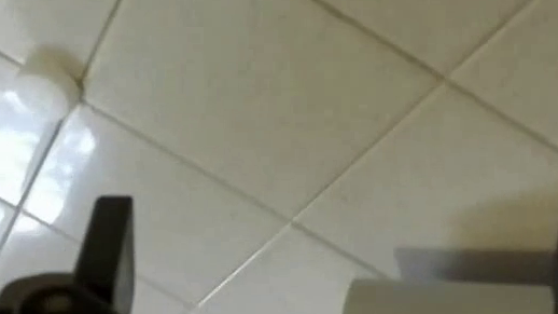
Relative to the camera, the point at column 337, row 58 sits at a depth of 27.4 centimetres.
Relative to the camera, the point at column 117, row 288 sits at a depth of 12.7 centimetres.
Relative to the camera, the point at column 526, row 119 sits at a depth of 27.2 centimetres.
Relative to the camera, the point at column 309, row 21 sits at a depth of 26.6 centimetres.
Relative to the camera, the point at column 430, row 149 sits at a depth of 29.4 centimetres.
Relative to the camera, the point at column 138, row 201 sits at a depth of 36.9 centimetres.
